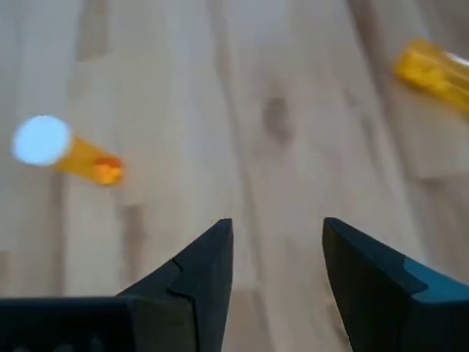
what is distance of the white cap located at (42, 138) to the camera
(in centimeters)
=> 16 cm
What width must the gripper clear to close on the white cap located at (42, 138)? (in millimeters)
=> 31 mm
